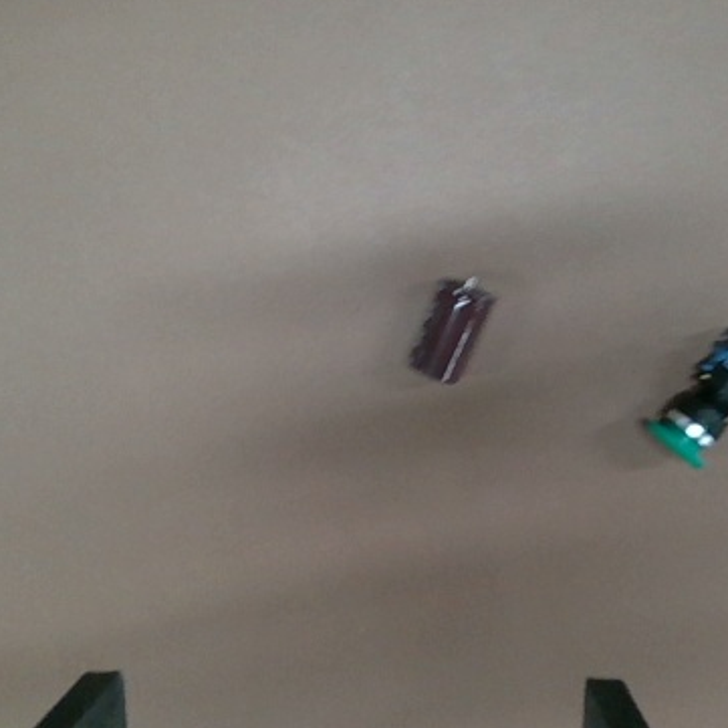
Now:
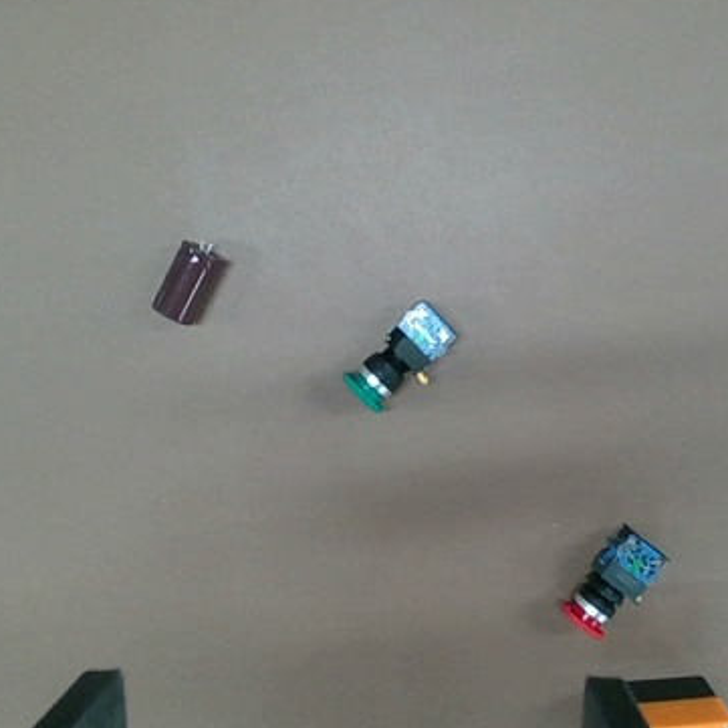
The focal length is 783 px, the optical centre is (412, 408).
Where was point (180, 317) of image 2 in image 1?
[445, 375]
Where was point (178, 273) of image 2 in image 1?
[441, 322]
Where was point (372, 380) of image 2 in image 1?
[693, 430]
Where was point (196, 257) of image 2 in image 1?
[463, 300]
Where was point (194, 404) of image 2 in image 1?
[457, 473]
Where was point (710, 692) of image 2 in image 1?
out of view
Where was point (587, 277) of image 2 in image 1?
out of view
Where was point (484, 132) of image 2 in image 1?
out of view
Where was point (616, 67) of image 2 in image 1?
out of view
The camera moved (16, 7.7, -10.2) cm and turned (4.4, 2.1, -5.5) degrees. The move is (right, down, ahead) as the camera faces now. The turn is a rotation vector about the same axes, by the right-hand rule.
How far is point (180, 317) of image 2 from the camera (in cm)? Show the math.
In image 1: (445, 375)
Lens distortion: small
With the camera's turn undone = (445, 375) rotated by (-4.4, -2.1, 5.5) degrees = (416, 437)
Parallax in x = 416 − 180 = 236 px
Pixels from centre = 416 − 412 = 4 px
Depth = (focal length × move right − pixels from centre × move ahead) / parallax = (783 × 16 − 4 × (-10.2)) / 236 = (12528 − (-40.8)) / 236 = 12568.8 / 236 = 53.3 cm
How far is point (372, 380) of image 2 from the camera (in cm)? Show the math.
In image 1: (693, 430)
Lens distortion: small
With the camera's turn undone = (693, 430) rotated by (-4.4, -2.1, 5.5) degrees = (656, 515)
Parallax in x = 656 − 372 = 284 px
Pixels from centre = 656 − 412 = 244 px
Depth = (focal length × move right − pixels from centre × move ahead) / parallax = (783 × 16 − 244 × (-10.2)) / 284 = (12528 − (-2488.8)) / 284 = 15016.8 / 284 = 52.9 cm
